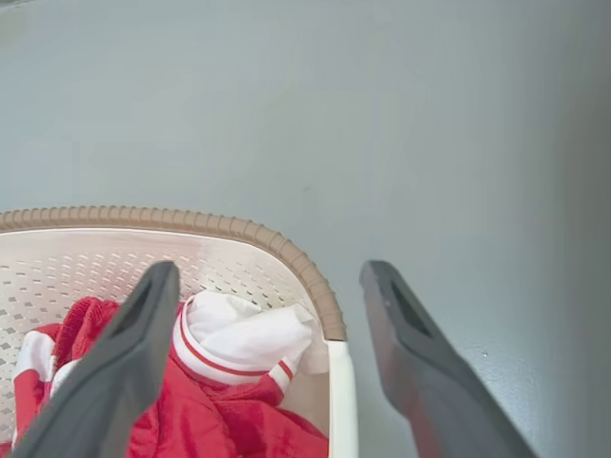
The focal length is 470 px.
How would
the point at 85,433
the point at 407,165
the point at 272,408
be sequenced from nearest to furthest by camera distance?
the point at 85,433 < the point at 272,408 < the point at 407,165

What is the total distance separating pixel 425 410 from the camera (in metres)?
0.076

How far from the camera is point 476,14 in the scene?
0.396 metres

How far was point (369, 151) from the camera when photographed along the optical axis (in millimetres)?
373

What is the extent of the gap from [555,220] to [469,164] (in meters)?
0.069

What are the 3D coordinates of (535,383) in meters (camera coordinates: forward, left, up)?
(0.300, -0.142, -0.096)

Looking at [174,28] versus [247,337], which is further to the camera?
[174,28]

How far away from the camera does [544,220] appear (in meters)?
0.332

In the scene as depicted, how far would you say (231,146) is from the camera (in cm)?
39.7

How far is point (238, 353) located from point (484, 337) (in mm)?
160

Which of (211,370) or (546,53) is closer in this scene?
(211,370)

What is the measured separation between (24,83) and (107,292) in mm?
299

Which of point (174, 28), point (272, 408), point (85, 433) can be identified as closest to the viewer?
point (85, 433)

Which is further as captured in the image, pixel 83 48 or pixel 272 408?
pixel 83 48

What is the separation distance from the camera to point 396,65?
0.394m

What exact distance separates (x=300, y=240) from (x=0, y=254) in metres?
0.207

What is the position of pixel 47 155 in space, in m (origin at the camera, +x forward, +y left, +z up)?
(0.431, 0.252, 0.073)

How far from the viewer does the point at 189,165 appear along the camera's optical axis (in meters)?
0.398

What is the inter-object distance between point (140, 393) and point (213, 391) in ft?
0.707

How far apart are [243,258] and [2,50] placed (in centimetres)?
45.6

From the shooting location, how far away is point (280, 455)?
25.7 cm

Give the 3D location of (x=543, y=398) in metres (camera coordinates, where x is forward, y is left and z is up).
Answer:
(0.297, -0.145, -0.104)

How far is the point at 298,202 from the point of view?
368 millimetres
